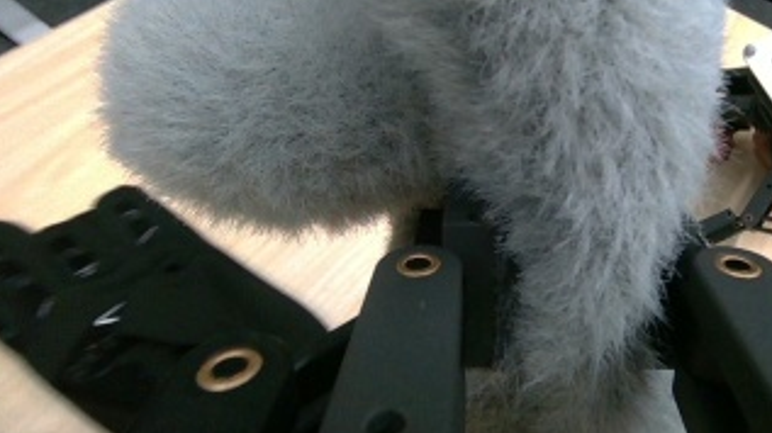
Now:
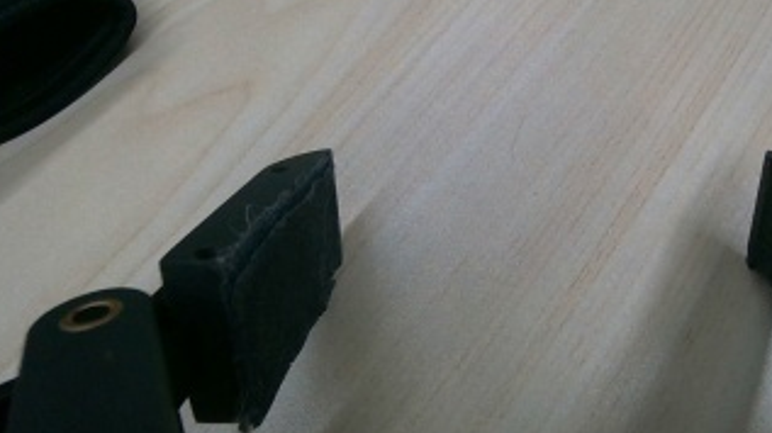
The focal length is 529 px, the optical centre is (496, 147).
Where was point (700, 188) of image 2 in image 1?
out of view
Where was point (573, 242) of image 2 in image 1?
out of view
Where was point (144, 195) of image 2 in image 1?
out of view
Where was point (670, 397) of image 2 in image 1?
out of view
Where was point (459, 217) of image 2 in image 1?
out of view
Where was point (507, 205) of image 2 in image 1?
out of view
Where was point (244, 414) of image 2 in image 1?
on the gripper
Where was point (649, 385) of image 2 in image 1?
out of view
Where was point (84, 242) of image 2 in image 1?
out of view
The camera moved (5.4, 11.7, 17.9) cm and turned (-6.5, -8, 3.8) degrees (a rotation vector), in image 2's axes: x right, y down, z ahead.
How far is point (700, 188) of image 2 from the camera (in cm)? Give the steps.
In image 1: out of view, so can't triangulate
Estimated depth ≈ 11.2 cm
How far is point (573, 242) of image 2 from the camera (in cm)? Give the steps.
In image 1: out of view, so can't triangulate
Estimated depth ≈ 10.7 cm
